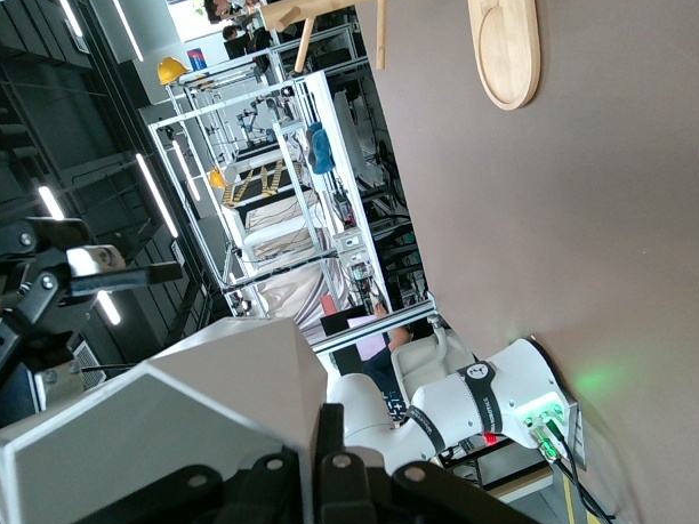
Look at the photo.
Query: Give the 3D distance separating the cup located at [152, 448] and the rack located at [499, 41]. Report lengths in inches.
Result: 24.4 inches
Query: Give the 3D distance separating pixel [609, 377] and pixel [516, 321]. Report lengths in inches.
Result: 10.6 inches
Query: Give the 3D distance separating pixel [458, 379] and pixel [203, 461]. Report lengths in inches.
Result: 29.1 inches
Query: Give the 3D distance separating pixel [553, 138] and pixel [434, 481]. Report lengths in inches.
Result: 22.0 inches
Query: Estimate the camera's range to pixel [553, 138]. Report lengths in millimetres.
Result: 565 millimetres
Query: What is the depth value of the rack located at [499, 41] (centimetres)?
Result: 58.4 centimetres
